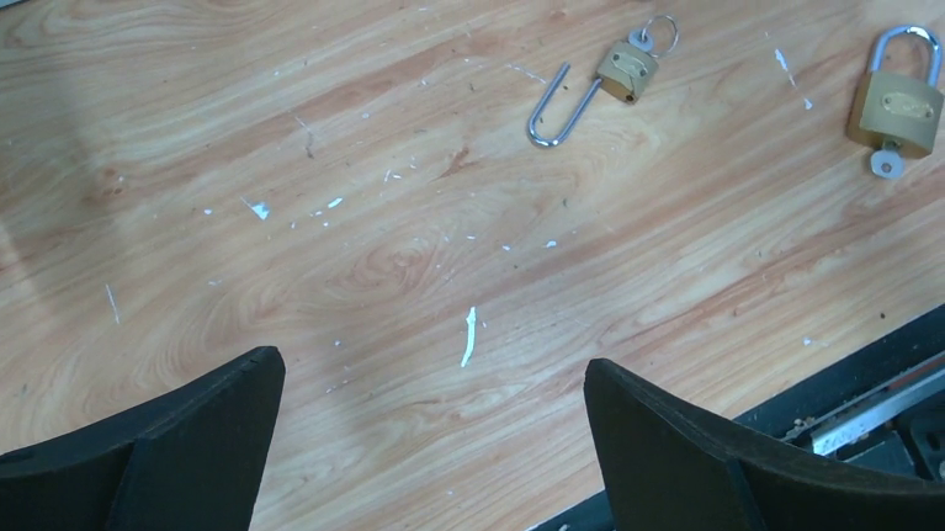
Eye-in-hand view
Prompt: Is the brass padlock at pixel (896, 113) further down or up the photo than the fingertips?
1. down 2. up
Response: 2. up

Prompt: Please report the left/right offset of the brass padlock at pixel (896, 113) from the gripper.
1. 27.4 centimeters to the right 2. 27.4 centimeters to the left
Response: 1. 27.4 centimeters to the right

